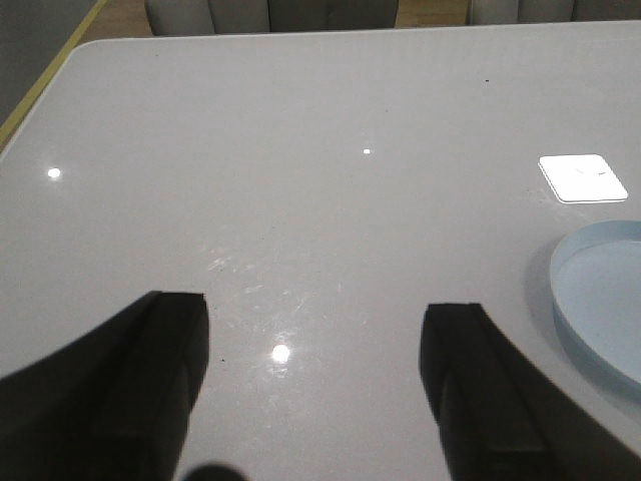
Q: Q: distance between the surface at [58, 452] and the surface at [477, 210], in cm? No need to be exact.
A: That's roughly 49 centimetres.
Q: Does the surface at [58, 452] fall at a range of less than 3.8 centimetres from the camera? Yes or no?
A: no
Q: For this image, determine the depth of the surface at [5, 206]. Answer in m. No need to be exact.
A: About 0.54 metres.
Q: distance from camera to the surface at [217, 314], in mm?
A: The surface at [217, 314] sits about 430 millimetres away.
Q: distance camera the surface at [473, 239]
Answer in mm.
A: 482 millimetres, roughly.
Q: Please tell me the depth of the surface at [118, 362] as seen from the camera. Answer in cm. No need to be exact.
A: That's 9 centimetres.
